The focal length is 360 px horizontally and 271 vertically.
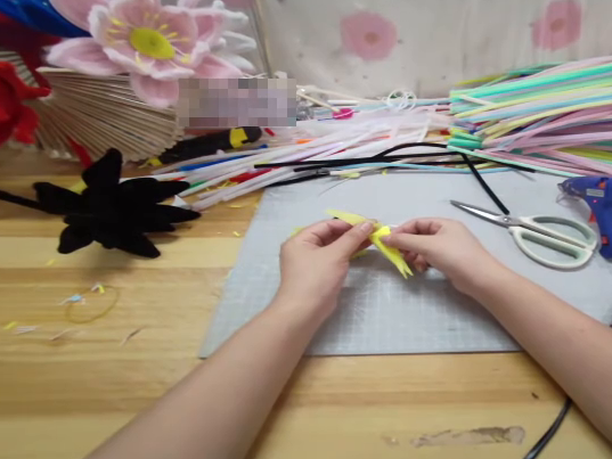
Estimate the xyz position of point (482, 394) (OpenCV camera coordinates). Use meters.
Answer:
(0.133, 0.170, 0.250)

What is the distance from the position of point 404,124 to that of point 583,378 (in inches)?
18.02

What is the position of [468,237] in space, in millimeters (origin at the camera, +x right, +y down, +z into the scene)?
(137, 9, 282)

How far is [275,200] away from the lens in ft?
1.48

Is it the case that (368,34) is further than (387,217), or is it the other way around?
(368,34)

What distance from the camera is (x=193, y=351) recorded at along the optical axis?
1.122 feet

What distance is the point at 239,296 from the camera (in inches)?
14.38

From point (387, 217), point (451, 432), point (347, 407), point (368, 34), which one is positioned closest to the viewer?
point (451, 432)

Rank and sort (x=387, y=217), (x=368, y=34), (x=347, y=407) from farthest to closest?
(x=368, y=34) → (x=387, y=217) → (x=347, y=407)

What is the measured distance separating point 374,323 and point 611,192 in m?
0.27

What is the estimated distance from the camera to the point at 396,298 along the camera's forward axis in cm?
32.2

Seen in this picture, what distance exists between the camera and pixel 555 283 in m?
0.30

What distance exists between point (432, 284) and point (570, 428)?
17.8 cm

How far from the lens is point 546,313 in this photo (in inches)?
8.70

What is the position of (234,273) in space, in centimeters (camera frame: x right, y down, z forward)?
(-6.2, 5.7, 38.7)

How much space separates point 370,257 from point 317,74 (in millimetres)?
405

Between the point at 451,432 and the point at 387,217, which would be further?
the point at 387,217

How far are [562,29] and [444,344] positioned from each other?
55.7 cm

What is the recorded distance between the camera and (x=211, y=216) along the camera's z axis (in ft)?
1.50

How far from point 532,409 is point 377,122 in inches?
18.91

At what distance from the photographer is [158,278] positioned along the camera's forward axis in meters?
0.41

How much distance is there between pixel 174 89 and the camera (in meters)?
0.37

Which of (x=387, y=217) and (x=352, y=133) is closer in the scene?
(x=387, y=217)
